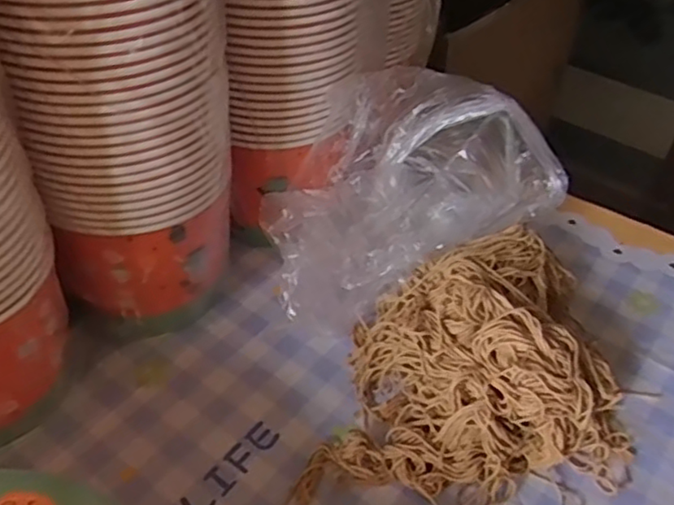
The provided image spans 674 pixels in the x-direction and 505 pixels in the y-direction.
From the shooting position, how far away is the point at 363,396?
53.1 cm

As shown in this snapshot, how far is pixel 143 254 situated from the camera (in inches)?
19.75

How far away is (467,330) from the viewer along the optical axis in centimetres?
50.2

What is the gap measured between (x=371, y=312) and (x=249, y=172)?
0.170 m

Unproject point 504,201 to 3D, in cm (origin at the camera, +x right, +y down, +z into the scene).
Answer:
(15.3, -4.7, 58.4)

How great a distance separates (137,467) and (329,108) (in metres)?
0.317

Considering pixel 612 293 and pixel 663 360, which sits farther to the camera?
pixel 612 293

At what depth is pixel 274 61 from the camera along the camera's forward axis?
1.677ft

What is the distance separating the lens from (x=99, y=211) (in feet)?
1.493

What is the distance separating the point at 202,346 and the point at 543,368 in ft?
0.943

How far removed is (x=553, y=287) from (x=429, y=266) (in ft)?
0.384

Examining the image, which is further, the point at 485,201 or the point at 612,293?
the point at 612,293

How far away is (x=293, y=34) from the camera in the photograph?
19.69 inches

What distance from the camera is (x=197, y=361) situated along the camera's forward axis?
557mm

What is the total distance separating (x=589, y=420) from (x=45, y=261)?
1.351 feet

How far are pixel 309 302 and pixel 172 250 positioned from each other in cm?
12.4

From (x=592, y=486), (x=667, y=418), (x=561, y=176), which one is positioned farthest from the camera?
(x=561, y=176)

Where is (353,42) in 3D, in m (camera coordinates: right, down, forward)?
(0.014, -0.180, 0.545)

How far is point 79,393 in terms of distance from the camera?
528 millimetres

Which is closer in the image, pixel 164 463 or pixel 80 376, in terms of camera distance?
pixel 164 463

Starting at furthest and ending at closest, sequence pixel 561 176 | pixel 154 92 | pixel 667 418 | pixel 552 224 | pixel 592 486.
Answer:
pixel 552 224 > pixel 561 176 > pixel 667 418 > pixel 592 486 > pixel 154 92

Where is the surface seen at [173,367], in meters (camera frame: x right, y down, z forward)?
(-0.139, 0.098, 0.551)

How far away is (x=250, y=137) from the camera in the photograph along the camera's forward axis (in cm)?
55.4
